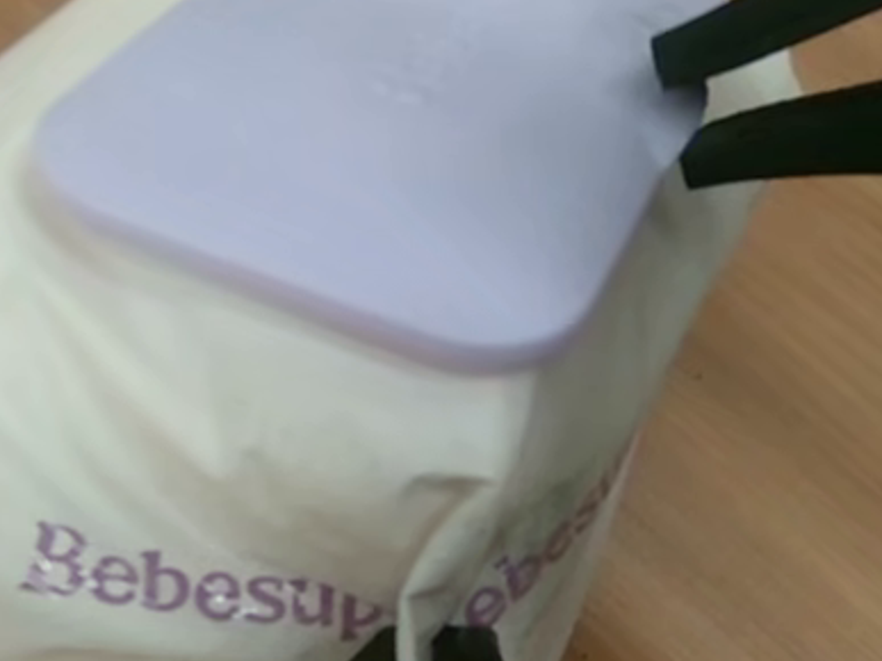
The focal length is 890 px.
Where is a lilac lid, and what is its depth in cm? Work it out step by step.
Location: (358, 105)
Endpoints: (176, 6), (648, 196)
Span in pixels = √((648 − 176)² + (196 − 6)²) = 509 px
Real span ≈ 7.3 cm
Distance = focal length × real span ÷ span in pixels = 890 × 7.3 ÷ 509 = 12.8 cm
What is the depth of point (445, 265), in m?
0.11
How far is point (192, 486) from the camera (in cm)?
10.9
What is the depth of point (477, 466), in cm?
11.1
